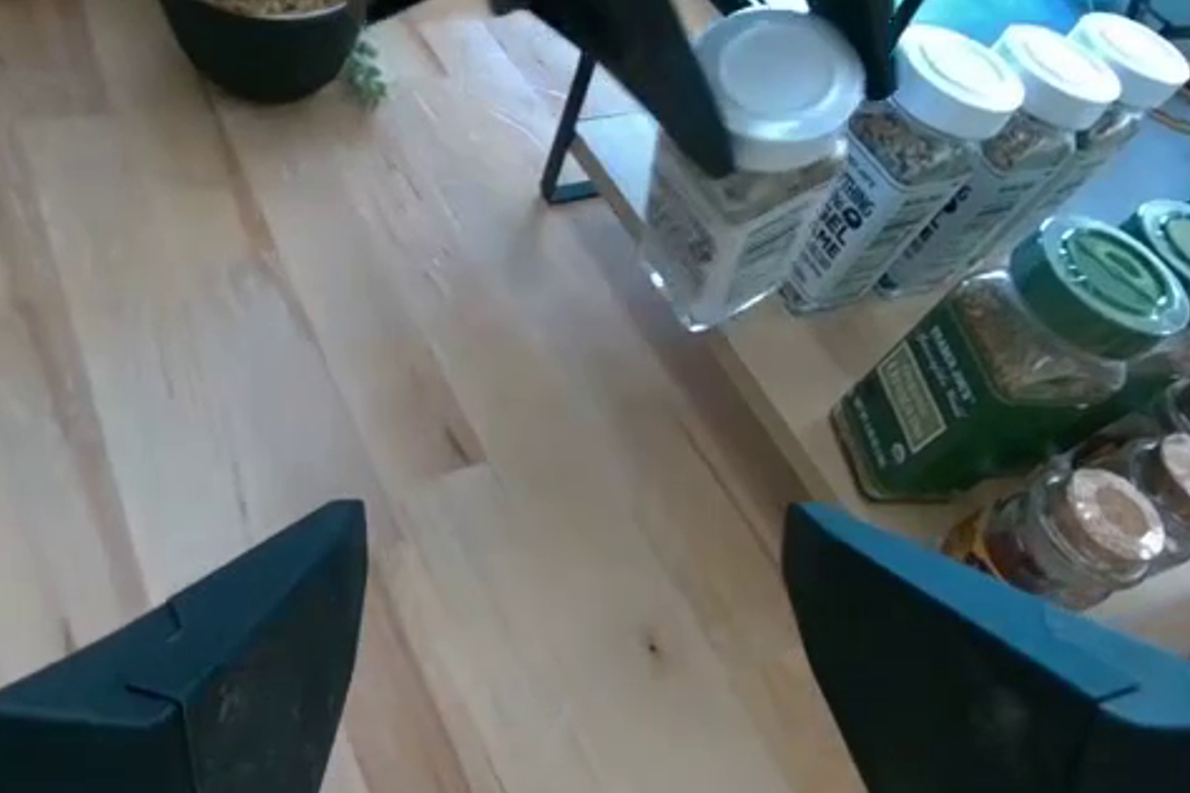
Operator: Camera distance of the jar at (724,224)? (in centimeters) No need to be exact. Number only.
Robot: 24
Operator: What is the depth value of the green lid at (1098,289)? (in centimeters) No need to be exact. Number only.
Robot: 22
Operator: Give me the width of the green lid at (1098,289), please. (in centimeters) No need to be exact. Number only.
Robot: 4
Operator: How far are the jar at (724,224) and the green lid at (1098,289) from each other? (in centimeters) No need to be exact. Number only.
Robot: 10
